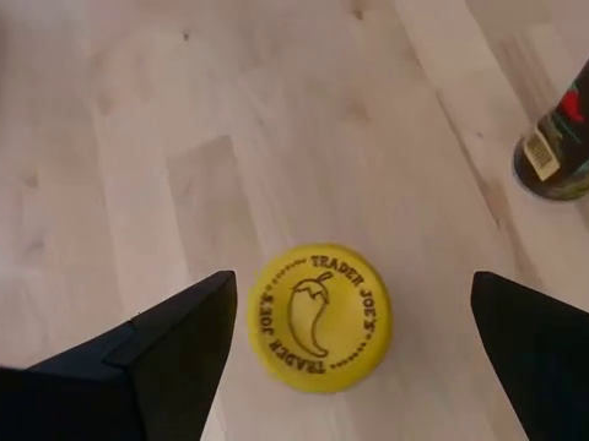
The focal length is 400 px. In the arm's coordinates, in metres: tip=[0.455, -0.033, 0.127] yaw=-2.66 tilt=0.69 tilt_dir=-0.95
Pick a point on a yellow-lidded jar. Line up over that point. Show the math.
Yellow-lidded jar: at (319, 315)
Where the gripper would land: (358, 304)
Offset right in the image ≈ -0.013 m
Offset up in the image ≈ -0.003 m
Image right, in the arm's axes = (cos(yaw), sin(yaw)) = (cos(-2.66), sin(-2.66)) = (-0.886, -0.463)
Image up, in the arm's axes = (-sin(yaw), cos(yaw)) = (0.463, -0.886)
Move = offset right · image right + offset up · image up = -0.013 · (-0.886, -0.463) + (-0.003) · (0.463, -0.886) = (0.010, 0.009) m
Target = tip + move = (0.455, -0.033) + (0.010, 0.009) = (0.465, -0.024) m
Distance to move = √(0.010² + 0.009²) = 0.013 m
Lined up before moving (within 0.02 m)? 0.013 < 0.02, so yes
